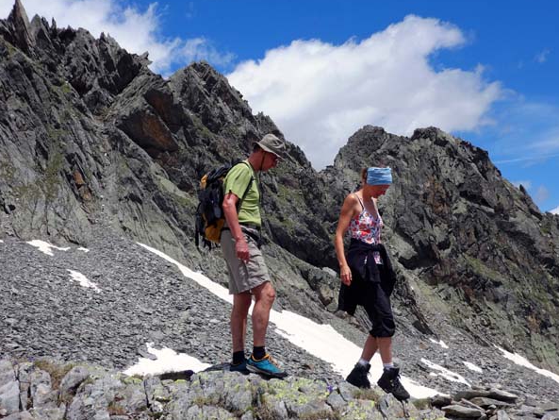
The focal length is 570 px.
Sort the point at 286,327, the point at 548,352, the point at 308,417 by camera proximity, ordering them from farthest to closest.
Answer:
the point at 548,352 > the point at 286,327 > the point at 308,417

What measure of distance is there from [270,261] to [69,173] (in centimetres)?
2003

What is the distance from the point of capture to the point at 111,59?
65.1 meters

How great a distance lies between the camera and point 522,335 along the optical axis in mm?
74515

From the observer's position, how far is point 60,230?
1640 inches

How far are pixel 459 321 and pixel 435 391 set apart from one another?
36.4 metres

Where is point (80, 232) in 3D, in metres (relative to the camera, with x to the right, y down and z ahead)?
(-14.93, 1.70, 42.97)

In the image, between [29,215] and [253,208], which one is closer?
[253,208]

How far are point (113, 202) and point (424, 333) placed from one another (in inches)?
1399

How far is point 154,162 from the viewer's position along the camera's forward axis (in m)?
57.5

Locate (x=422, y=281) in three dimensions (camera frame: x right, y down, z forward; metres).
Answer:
(19.85, 9.92, 77.84)

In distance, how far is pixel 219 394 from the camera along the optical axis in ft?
29.5

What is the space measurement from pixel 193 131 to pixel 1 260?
32266mm

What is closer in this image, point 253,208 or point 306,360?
point 253,208

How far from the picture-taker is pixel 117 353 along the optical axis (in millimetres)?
23259

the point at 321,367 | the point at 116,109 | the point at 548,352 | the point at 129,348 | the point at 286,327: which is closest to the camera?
the point at 129,348

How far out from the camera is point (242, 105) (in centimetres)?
7630

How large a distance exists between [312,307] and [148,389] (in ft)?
135

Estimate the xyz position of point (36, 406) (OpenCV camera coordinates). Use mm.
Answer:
(-3828, 3088, 9061)

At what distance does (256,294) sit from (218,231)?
1218 mm

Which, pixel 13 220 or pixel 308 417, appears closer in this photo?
pixel 308 417

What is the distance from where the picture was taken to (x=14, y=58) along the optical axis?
162 ft

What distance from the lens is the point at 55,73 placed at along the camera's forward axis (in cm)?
5598
